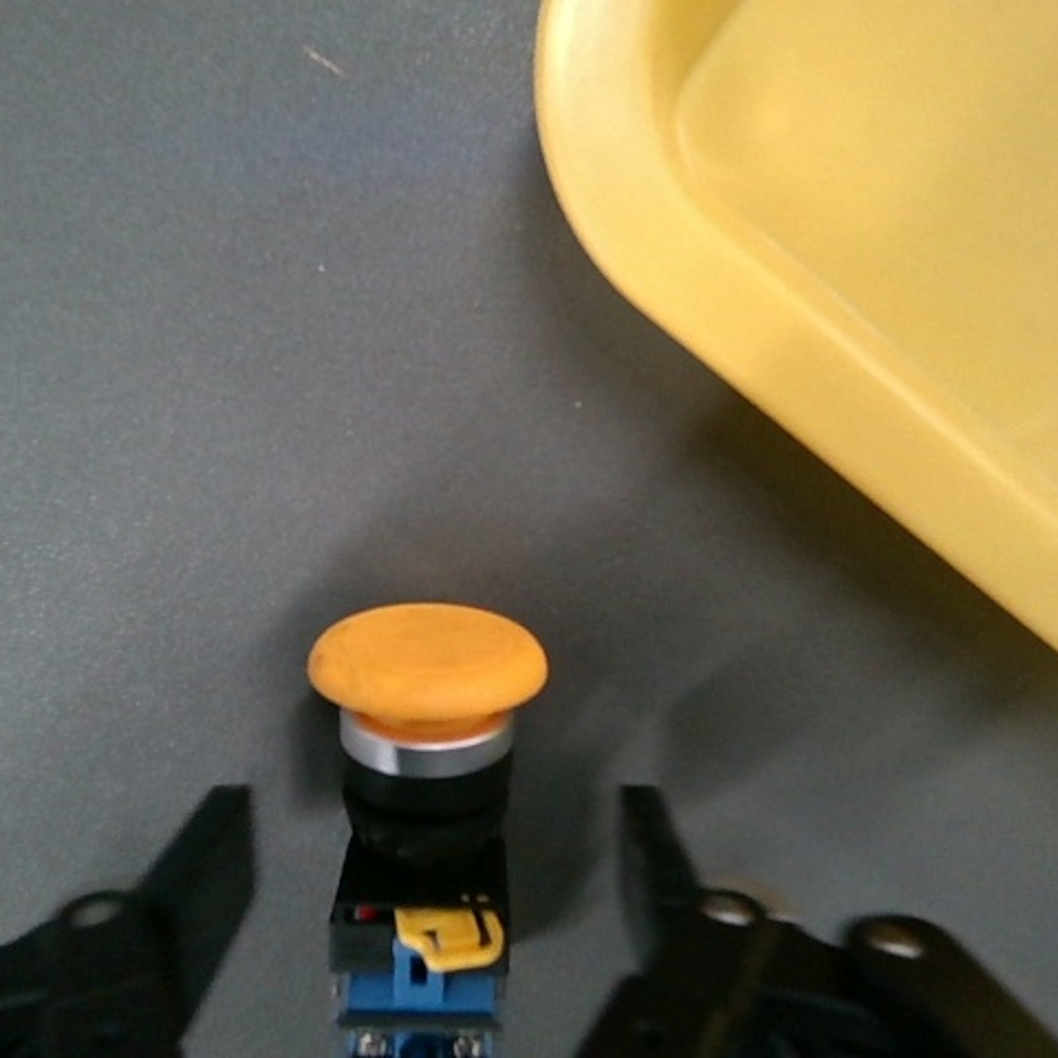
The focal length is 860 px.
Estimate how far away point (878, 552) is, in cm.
15.5
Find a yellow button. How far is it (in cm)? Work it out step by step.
Position in the image: (411, 662)
Edge pixels: (309, 665), (545, 665)
Apparent size = 545 - 309 = 236 px
Physical size ≈ 3.7 cm
Depth = focal length × physical size / apparent size = 860 × 3.7 / 236 = 13.5 cm
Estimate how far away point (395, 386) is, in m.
0.147
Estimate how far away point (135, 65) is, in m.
0.135
